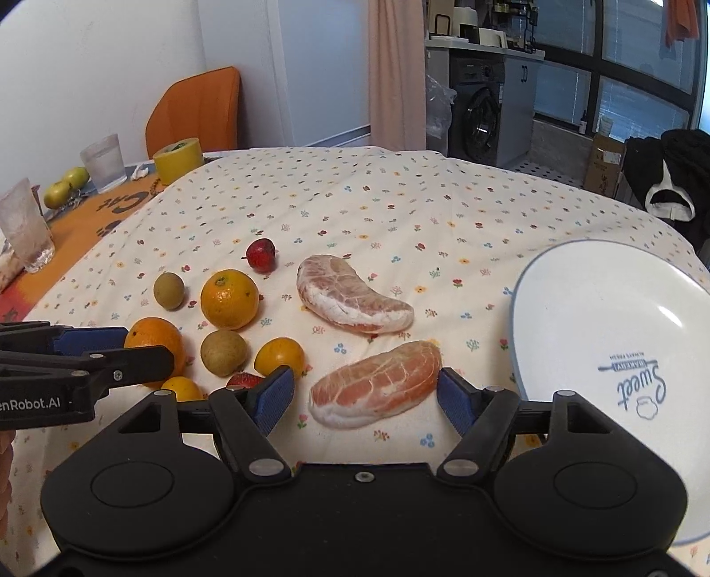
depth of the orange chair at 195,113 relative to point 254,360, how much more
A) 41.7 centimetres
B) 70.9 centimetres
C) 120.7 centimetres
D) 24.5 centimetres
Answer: B
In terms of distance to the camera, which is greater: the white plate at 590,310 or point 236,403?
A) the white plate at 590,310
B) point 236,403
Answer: A
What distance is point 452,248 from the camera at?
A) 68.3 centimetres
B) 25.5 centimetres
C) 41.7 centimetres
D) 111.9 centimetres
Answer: B
